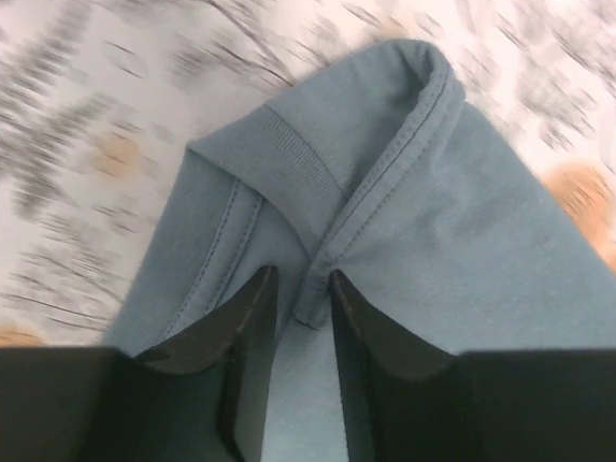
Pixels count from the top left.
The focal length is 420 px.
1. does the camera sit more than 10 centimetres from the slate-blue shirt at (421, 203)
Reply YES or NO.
YES
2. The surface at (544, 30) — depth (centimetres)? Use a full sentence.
The surface at (544, 30) sits 13.9 centimetres from the camera.
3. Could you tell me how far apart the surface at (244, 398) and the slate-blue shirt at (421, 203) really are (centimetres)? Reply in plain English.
Straight-line distance, the surface at (244, 398) to the slate-blue shirt at (421, 203): 9.6 centimetres.
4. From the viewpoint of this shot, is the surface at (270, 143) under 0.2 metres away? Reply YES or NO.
YES
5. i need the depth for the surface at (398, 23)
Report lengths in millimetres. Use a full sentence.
Relative to the camera, the surface at (398, 23) sits at a depth of 133 millimetres.
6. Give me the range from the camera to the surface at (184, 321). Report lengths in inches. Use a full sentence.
Along the camera's viewing axis, the surface at (184, 321) is 6.0 inches out.
